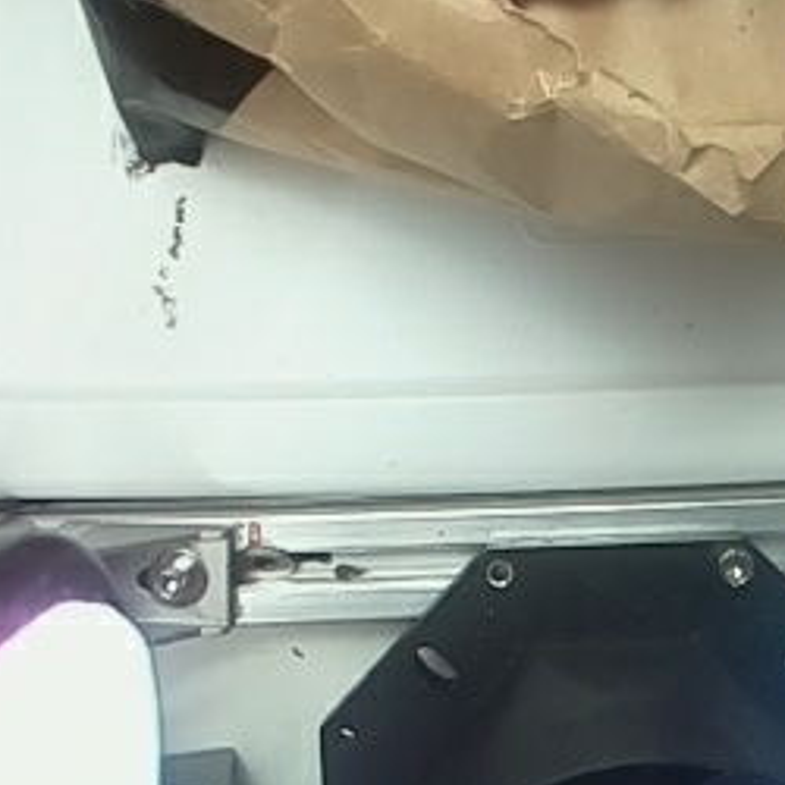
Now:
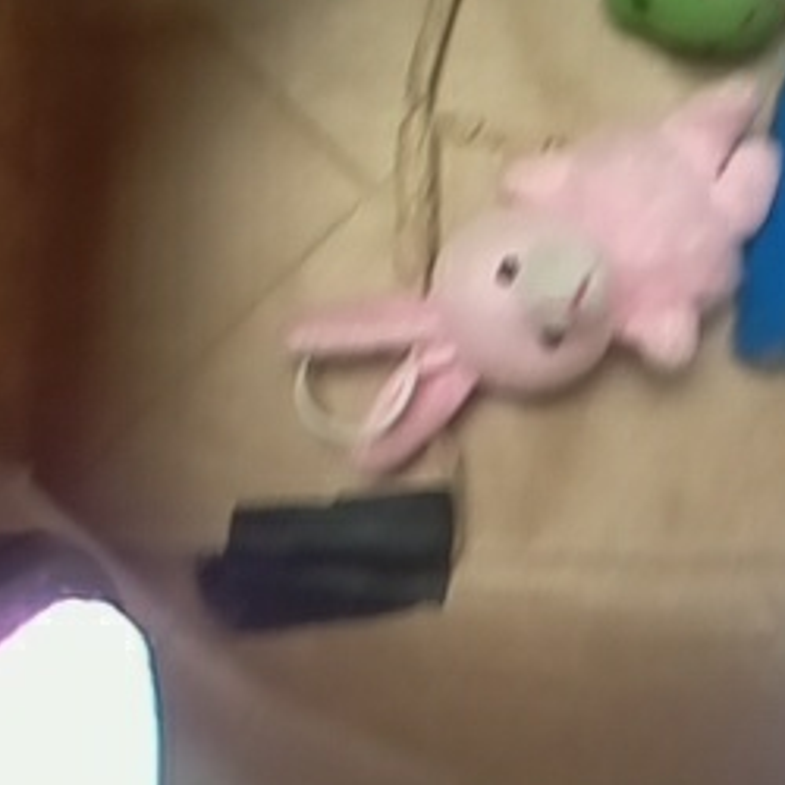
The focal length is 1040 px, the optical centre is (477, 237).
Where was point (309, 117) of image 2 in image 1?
out of view
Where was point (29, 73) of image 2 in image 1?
out of view
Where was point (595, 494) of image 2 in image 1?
[620, 75]
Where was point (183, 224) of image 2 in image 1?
out of view
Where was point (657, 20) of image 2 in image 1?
out of view
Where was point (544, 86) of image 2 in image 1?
out of view
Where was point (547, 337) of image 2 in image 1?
out of view
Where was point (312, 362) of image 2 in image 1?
out of view
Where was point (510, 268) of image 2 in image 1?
out of view
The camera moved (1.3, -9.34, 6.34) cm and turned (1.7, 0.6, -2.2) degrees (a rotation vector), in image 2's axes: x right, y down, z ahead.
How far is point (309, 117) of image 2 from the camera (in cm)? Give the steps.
Same point in image 1: out of view, so can't triangulate
Estimated depth ≈ 24.1 cm
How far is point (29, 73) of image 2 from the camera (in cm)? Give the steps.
Same point in image 1: out of view, so can't triangulate
Estimated depth ≈ 23.9 cm
